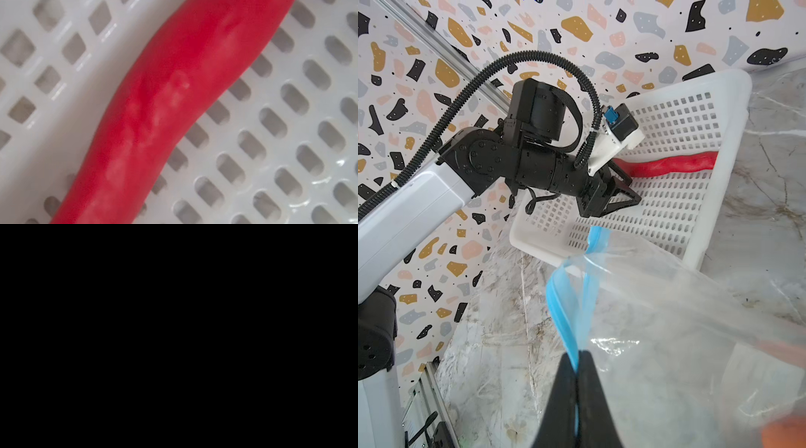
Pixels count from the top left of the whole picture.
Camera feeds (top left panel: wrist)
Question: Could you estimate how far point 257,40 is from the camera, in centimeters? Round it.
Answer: 9 cm

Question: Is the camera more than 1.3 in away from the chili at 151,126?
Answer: Yes

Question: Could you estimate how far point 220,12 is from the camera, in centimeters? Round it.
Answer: 8 cm

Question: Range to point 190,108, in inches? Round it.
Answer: 3 in

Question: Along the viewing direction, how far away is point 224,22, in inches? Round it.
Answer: 3 in

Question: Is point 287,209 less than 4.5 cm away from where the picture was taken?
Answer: No

